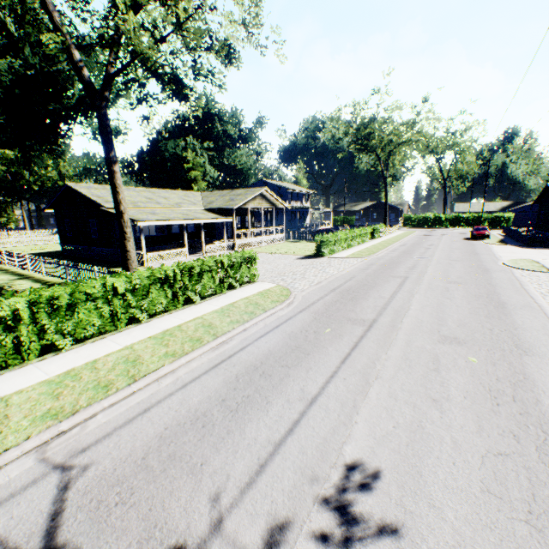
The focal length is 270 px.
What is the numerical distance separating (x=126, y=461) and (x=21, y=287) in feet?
53.2

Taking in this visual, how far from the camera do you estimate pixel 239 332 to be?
9.02 meters

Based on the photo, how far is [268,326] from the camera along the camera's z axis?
31.1ft

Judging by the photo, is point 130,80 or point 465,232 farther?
point 465,232

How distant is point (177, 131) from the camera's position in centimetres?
5862

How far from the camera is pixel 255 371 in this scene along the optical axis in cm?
679

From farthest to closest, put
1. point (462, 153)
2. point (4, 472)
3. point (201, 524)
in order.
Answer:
point (462, 153) > point (4, 472) > point (201, 524)

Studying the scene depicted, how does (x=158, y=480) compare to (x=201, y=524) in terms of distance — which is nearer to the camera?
(x=201, y=524)

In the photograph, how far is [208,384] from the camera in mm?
6281

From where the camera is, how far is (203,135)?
64.1m

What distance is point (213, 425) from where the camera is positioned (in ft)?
16.6

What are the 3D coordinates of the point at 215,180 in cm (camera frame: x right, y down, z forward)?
(-1265, -2022, 5909)

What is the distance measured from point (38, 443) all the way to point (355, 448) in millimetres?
5347

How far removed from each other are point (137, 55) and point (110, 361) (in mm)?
12744

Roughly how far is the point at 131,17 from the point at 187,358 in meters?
13.5

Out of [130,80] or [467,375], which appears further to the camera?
[130,80]

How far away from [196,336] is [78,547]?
5.45 metres

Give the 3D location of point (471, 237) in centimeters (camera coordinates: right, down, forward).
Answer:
(2568, -487, 3581)

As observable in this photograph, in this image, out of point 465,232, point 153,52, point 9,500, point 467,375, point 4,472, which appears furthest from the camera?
point 465,232

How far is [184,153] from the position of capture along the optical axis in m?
56.7

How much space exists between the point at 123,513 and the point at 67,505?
0.83 metres

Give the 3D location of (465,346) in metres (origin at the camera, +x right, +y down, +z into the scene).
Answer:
(5.43, 2.06, 7.81)

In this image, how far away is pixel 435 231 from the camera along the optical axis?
52.5 metres
